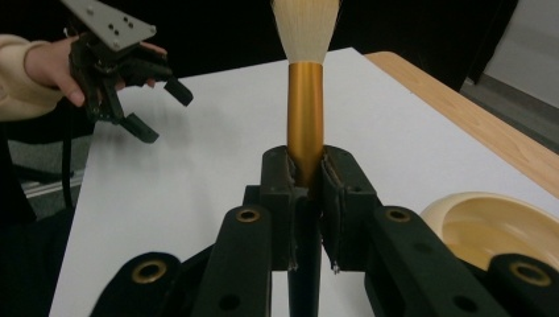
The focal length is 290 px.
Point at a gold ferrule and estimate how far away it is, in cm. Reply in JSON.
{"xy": [305, 116], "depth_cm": 9.4}
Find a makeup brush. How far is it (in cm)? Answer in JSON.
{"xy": [305, 16], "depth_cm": 9.0}
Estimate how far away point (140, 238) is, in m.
0.293
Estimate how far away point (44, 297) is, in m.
0.304
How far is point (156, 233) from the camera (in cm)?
29.7
